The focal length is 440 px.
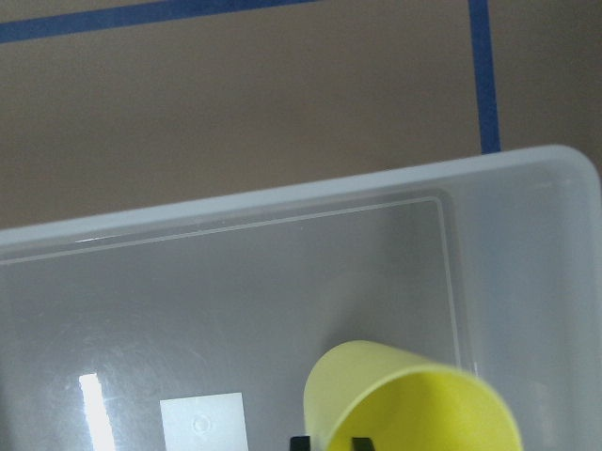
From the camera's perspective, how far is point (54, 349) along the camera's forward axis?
235 millimetres

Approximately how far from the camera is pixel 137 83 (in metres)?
0.225

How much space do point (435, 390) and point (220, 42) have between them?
8.02 inches

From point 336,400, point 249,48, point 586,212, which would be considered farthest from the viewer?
point 249,48

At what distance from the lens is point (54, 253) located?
0.757ft

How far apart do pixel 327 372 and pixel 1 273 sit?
7.05 inches

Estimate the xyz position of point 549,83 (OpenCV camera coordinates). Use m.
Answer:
(0.129, -0.076, 0.227)

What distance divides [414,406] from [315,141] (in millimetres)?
143

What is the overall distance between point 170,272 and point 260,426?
0.318 feet

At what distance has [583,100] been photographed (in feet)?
0.748

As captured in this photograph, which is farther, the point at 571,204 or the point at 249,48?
the point at 249,48

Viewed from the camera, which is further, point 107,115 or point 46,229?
point 107,115

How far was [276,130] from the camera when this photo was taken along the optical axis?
0.228 metres

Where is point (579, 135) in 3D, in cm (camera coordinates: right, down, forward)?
(14.7, -4.9, 23.0)

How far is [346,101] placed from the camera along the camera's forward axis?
0.227m

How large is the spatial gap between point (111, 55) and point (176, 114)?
0.144 feet

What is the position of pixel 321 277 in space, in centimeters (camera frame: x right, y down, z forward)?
(1.1, 2.6, 23.3)

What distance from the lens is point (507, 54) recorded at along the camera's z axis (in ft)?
0.741

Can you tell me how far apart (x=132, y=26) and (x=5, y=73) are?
0.070 meters

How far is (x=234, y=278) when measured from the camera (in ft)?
0.763

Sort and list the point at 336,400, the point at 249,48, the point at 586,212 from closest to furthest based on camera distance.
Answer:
the point at 586,212 → the point at 336,400 → the point at 249,48

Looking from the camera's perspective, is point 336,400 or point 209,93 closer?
point 336,400

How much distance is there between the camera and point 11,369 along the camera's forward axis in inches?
9.28
